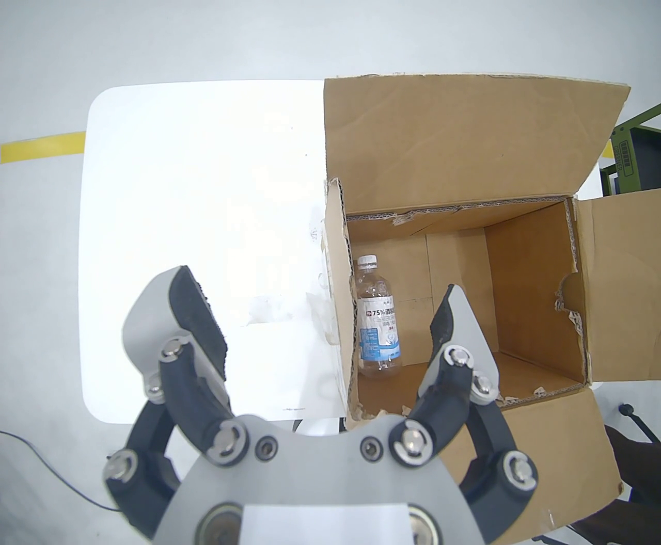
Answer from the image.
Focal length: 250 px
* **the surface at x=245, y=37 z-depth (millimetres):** 1036
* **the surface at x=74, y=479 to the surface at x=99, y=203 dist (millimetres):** 1315
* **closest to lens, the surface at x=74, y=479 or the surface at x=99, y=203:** surface at x=99, y=203
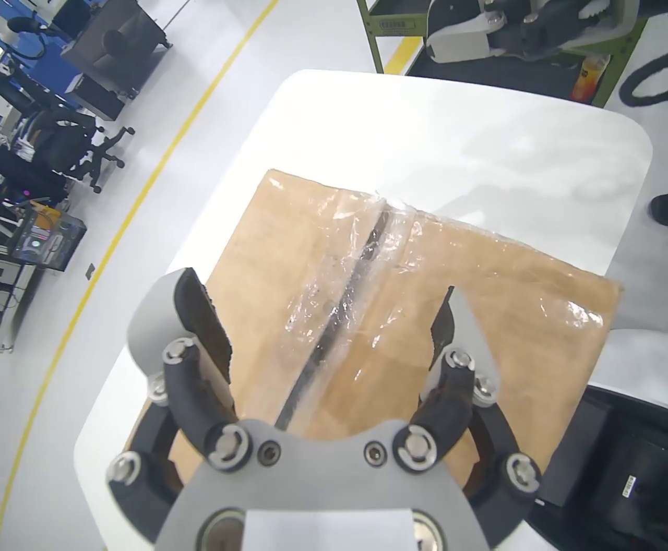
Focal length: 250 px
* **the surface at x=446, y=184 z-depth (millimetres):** 321
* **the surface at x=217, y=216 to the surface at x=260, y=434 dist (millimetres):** 491
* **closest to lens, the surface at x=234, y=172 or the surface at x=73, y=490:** surface at x=234, y=172
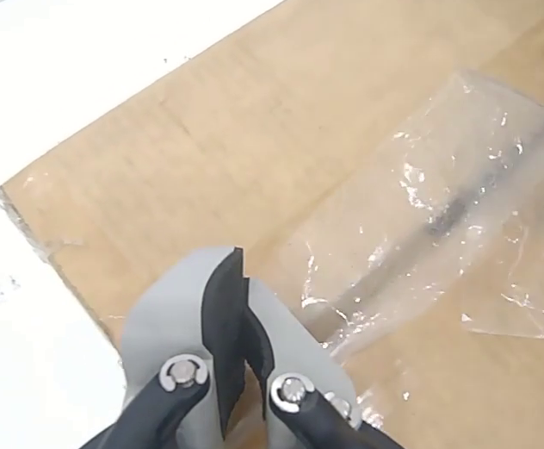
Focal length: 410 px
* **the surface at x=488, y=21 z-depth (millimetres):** 205
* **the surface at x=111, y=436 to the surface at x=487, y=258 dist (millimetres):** 146
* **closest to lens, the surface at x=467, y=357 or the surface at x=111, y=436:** surface at x=111, y=436
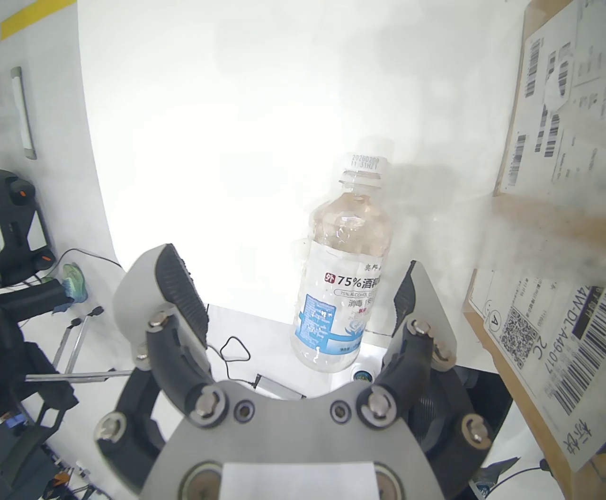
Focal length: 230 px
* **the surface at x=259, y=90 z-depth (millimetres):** 190
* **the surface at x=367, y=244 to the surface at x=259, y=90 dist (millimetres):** 160
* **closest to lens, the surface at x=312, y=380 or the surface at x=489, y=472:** surface at x=489, y=472
